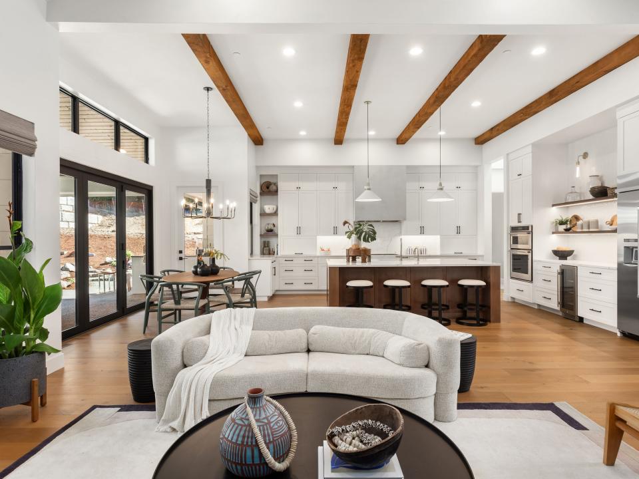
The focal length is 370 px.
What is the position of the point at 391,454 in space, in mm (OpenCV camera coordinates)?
(244, 726, 1252)

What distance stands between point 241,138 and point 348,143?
228 centimetres

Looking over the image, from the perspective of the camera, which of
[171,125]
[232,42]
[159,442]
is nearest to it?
[159,442]

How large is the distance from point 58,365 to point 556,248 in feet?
22.5

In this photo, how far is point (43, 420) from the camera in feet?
8.24

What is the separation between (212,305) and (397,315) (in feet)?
8.18

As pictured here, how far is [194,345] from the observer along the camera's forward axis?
2566 millimetres

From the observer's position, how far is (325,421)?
5.38 ft

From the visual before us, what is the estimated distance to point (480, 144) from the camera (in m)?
7.89

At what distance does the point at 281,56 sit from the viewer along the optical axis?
166 inches

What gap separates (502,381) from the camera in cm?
313

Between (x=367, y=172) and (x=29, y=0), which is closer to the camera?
(x=29, y=0)

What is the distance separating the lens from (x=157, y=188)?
665 centimetres

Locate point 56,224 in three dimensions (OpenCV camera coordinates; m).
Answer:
(-2.41, -0.14, 3.39)

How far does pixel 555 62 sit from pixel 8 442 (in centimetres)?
607

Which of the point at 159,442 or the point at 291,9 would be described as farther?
the point at 291,9

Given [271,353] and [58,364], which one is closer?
[271,353]

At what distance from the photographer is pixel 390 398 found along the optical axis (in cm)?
233

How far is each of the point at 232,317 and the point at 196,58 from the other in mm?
3104

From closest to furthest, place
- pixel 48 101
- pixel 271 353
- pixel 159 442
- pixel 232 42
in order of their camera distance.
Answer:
pixel 159 442 → pixel 271 353 → pixel 48 101 → pixel 232 42

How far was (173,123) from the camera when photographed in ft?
22.2

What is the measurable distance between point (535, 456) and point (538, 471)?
0.51 feet

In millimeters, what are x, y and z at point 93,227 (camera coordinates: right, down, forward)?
(-3090, -168, 5059)
